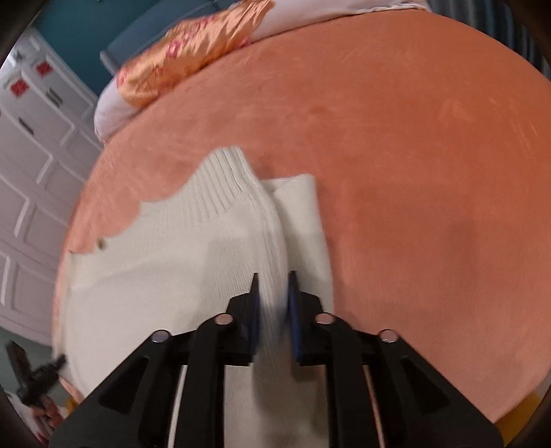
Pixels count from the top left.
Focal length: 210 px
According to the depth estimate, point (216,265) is seventeen centimetres from the camera.
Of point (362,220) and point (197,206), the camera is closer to point (362,220).
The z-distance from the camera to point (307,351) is seven centimetres.
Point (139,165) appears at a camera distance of thirty-seven centimetres.
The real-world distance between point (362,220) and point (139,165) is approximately forty-four centimetres.
